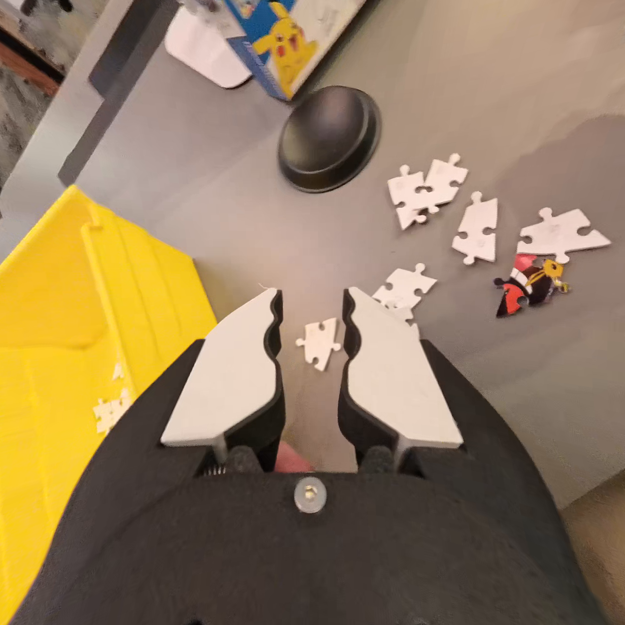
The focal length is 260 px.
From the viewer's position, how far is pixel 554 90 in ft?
0.531

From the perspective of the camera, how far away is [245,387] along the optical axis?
0.075 meters

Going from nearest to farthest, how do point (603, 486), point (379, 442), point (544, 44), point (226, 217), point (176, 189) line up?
point (379, 442) → point (603, 486) → point (544, 44) → point (226, 217) → point (176, 189)

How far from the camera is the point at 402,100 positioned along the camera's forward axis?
19.9cm

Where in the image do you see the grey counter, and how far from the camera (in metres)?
(473, 84), 0.181 metres

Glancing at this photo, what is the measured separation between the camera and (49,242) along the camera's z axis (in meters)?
0.188

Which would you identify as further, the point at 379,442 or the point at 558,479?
the point at 558,479

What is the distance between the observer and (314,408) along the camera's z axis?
0.646 ft

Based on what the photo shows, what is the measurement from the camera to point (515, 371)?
0.503 feet

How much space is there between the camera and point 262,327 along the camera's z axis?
0.322 feet

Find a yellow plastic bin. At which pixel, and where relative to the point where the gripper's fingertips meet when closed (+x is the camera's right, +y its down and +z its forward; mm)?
(67, 338), offset (-261, 38, 137)

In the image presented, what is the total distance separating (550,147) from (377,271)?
0.124 metres

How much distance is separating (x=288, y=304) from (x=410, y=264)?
0.098 m

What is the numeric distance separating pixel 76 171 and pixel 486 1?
1.608ft

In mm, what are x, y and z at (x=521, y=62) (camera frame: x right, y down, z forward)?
(136, -163, 171)

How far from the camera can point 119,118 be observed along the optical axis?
343 mm

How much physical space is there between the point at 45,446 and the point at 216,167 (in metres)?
0.307

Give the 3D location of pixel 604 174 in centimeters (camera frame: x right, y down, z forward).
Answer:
(16.5, -7.8, 14.8)

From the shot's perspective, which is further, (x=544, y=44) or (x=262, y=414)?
(x=544, y=44)
